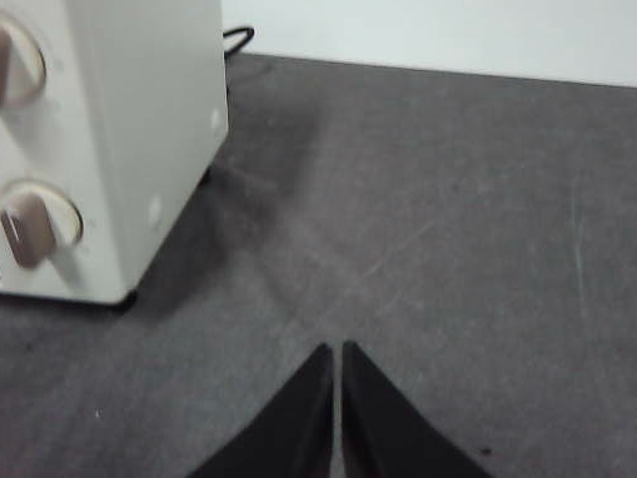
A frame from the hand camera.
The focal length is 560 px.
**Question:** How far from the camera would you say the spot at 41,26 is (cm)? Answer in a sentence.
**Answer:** The camera sees the spot at 41,26 at a depth of 20.8 cm.

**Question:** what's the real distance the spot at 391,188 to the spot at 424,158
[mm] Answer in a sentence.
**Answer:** The actual distance between the spot at 391,188 and the spot at 424,158 is close to 65 mm.

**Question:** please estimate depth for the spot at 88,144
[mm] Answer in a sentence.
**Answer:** Relative to the camera, the spot at 88,144 sits at a depth of 236 mm.

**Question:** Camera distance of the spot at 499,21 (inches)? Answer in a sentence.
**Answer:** The spot at 499,21 is at a depth of 25.2 in.

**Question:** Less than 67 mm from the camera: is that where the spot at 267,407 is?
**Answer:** no

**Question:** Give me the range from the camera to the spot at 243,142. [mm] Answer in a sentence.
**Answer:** From the viewpoint of this photo, the spot at 243,142 is 500 mm away.

